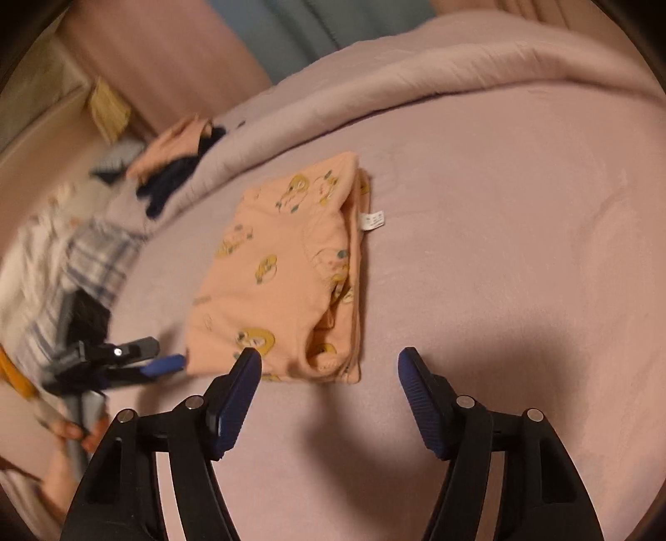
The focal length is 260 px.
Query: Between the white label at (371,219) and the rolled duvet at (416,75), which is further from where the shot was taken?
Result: The rolled duvet
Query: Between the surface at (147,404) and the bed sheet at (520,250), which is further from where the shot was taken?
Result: The surface at (147,404)
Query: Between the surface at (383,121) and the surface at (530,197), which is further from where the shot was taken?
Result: The surface at (383,121)
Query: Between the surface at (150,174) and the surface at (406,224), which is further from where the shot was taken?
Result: The surface at (150,174)
